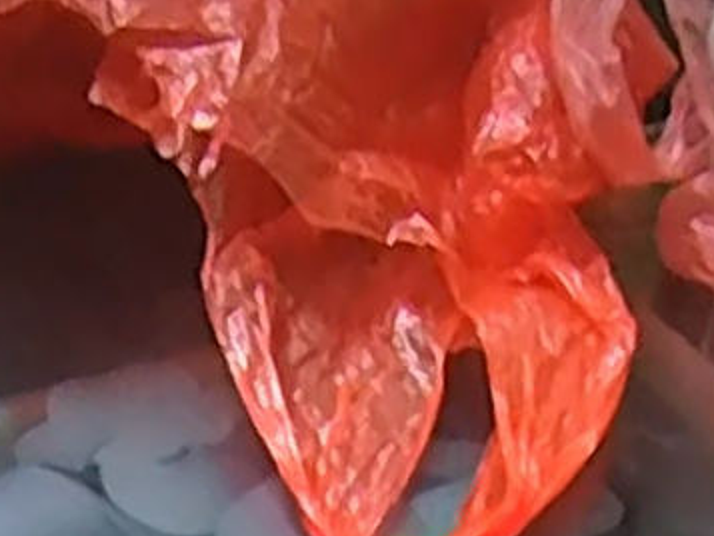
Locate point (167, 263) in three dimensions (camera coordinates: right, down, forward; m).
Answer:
(-0.065, -0.002, 0.501)

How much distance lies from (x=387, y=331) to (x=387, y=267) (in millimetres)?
35

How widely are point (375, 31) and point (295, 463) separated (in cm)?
18.2

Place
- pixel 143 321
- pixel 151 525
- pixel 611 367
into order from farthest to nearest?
1. pixel 143 321
2. pixel 611 367
3. pixel 151 525

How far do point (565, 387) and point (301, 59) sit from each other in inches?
5.39

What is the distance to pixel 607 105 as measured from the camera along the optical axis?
1.601 ft

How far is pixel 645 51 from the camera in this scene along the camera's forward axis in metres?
0.56

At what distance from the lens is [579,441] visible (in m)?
0.41

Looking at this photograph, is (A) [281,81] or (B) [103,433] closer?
(B) [103,433]

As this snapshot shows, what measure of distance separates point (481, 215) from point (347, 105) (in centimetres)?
5.9

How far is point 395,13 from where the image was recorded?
0.52 metres

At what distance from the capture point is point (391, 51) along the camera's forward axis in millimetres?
516

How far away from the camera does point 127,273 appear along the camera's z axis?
0.50 meters

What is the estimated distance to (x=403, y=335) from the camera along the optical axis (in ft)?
1.50

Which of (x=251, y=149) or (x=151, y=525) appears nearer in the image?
(x=151, y=525)

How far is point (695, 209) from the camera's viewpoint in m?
0.50

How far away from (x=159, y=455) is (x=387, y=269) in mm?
112

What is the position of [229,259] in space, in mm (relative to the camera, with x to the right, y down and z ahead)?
(-39, -3, 446)

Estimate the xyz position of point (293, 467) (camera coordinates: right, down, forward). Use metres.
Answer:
(-0.017, 0.053, 0.390)

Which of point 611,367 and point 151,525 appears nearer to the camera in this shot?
point 151,525

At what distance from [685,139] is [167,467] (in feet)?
0.73

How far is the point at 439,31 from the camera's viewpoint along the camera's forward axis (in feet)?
1.76

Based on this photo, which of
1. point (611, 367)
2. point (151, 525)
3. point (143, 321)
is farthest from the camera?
point (143, 321)
